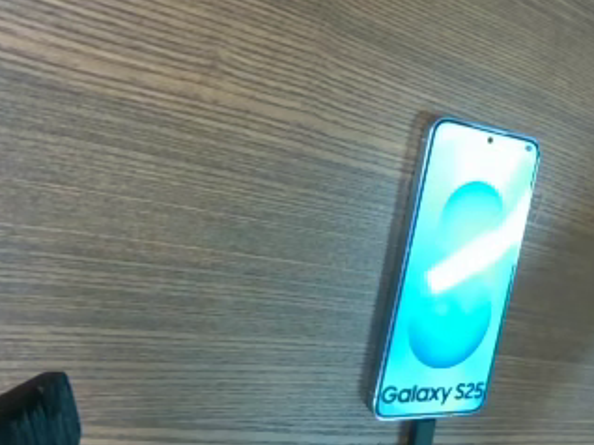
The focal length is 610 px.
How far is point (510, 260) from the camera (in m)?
0.311
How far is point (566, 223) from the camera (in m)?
0.344
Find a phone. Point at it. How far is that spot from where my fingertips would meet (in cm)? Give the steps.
Where the fingertips would meet: at (370, 404), depth ~ 9.5 cm
Phone: at (477, 176), depth ~ 29.1 cm
Forward = object depth - fingertip depth = 29.1 - 9.5 = 19.6 cm
Right of the fingertips ~ 4.9 cm
Down from the fingertips ~ -4.0 cm
Straight-line distance = sqrt(forward**2 + right**2 + down**2) = sqrt(19.6**2 + 4.9**2 + (-4.0)**2) = 20.6 cm
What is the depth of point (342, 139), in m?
0.260
